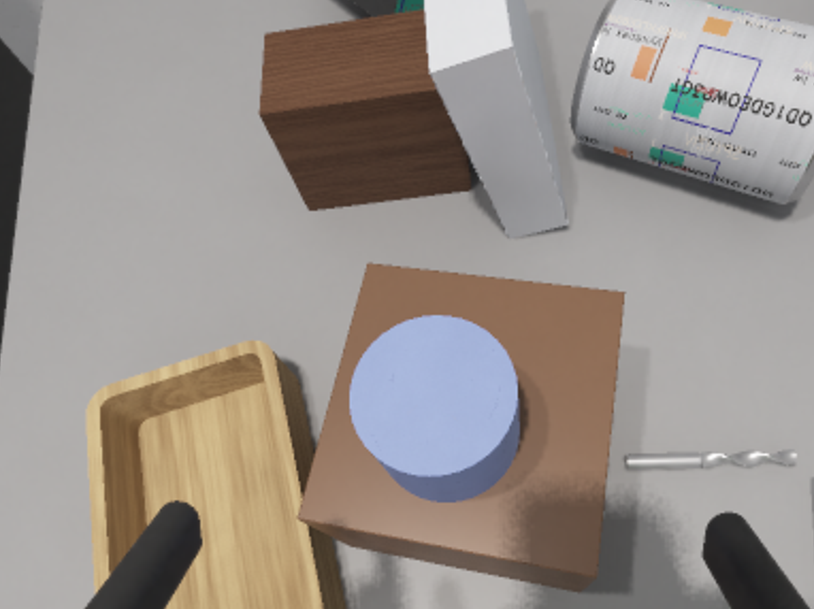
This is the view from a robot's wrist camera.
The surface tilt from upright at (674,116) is 27°.
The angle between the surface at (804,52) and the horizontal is 2°.
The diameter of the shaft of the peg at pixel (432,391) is 0.05 metres.
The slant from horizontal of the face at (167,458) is 0°.
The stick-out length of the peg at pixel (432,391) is 0.04 metres.
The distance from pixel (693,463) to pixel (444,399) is 0.14 metres.
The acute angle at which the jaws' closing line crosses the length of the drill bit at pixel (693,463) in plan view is 1°.
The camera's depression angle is 61°.
